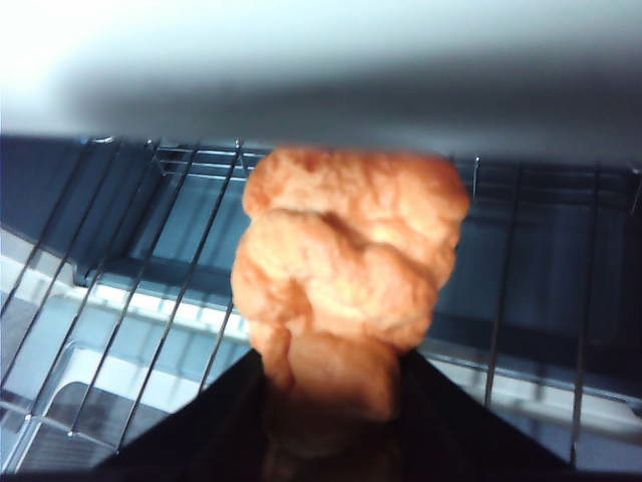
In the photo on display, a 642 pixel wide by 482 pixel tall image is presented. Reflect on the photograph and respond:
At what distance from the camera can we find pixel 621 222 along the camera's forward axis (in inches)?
7.91

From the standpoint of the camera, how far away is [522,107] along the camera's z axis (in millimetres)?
53

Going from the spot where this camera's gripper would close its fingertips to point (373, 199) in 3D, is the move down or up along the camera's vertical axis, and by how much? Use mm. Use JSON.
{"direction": "up", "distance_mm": 38}

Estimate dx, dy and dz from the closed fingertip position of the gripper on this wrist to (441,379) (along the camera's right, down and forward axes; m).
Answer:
(0.022, -0.001, -0.029)

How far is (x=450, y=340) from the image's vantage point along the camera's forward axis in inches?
7.06

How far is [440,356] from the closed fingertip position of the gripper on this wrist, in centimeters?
6.7

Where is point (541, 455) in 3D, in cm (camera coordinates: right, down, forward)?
(3.2, 3.3, 6.9)

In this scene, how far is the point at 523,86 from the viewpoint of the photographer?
0.05 m

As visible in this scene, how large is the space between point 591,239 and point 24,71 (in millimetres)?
207

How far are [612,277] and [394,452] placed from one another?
0.15 meters

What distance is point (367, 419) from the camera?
0.284 feet

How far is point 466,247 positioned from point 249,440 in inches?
6.09

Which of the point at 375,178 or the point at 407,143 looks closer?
the point at 407,143

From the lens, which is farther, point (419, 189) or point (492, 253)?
point (492, 253)

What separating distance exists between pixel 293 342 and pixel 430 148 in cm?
4.8

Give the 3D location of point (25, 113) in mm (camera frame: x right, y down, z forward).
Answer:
(-48, -20, 72)

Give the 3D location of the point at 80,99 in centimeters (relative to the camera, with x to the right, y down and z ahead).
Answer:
(-3.6, -2.0, 6.7)

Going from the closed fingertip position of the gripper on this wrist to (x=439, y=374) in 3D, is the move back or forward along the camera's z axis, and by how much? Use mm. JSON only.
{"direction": "back", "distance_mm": 26}

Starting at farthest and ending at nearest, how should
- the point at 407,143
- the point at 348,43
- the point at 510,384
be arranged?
the point at 510,384 → the point at 407,143 → the point at 348,43

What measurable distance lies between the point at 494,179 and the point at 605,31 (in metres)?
0.19

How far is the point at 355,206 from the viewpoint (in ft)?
0.31

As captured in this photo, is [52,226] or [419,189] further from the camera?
[52,226]

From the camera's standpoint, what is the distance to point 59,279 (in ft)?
0.76

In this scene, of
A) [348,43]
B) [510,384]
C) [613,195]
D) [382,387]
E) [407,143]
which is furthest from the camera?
[613,195]

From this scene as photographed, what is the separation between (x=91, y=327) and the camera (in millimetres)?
240

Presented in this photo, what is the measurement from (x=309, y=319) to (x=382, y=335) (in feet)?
0.05

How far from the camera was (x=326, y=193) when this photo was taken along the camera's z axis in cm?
9.5
